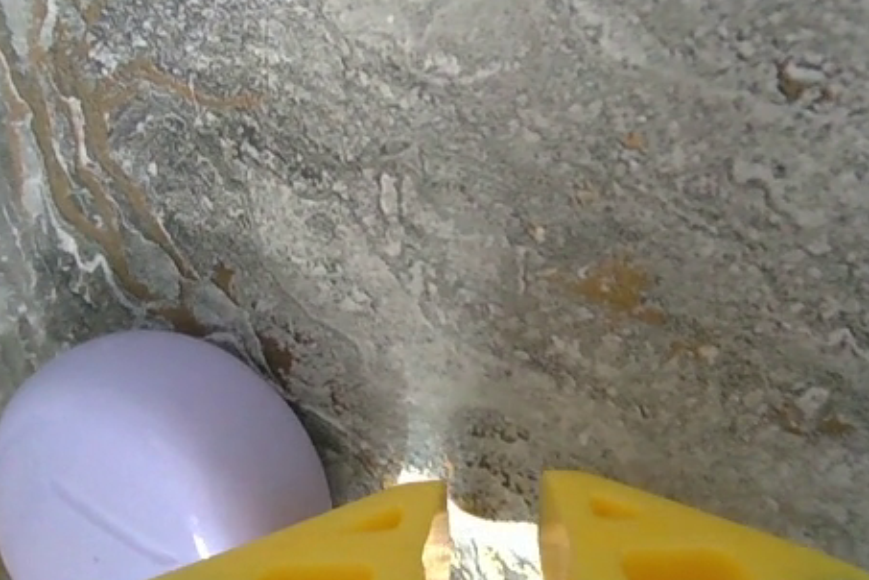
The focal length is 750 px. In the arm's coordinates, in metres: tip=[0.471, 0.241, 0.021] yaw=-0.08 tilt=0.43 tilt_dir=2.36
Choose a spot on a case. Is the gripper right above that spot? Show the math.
Case: pixel (140, 483)
Where the gripper would land: (503, 497)
Gap right in the picture ≈ -0.038 m
Gap up in the picture ≈ 0.007 m
Picture right, in the arm's axes = (cos(yaw), sin(yaw)) = (cos(-0.08), sin(-0.08)) = (0.997, -0.080)
Picture up, in the arm's axes = (-sin(yaw), cos(yaw)) = (0.080, 0.997)
Move = gap right × picture right + gap up × picture up = -0.038 × (0.997, -0.080) + 0.007 × (0.080, 0.997) = (-0.037, 0.010) m
Goal = tip + move = (0.471, 0.241) + (-0.037, 0.010) = (0.434, 0.251) m
Distance to move = √((-0.037)² + 0.010²) = 0.038 m
Lined up (within 0.02 m)? 0.038 ≥ 0.02, so no
